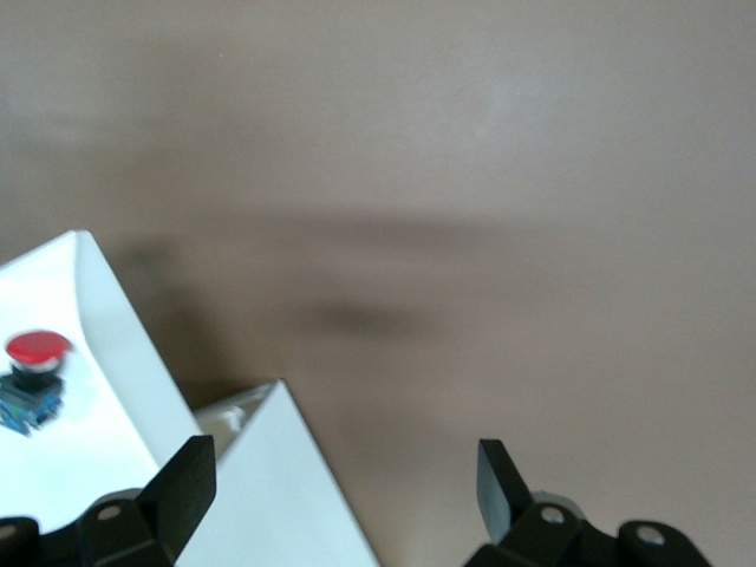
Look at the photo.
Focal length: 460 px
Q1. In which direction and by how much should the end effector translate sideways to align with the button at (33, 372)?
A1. Left 0.261 meters.

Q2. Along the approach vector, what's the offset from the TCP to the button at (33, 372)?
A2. About 0.192 meters.

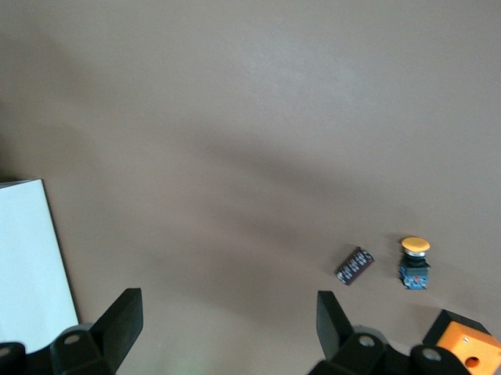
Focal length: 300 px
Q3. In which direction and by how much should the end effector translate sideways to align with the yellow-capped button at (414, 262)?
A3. Right 0.269 meters.

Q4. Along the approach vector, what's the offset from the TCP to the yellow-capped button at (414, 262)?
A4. About 0.299 meters.

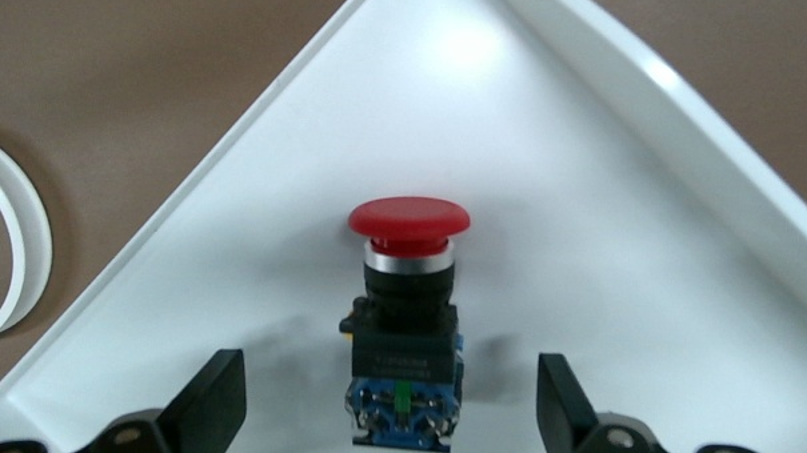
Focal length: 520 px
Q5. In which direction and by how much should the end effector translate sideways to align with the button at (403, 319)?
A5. Right 0.002 meters.

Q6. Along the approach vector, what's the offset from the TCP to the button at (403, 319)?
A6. About 0.013 meters.

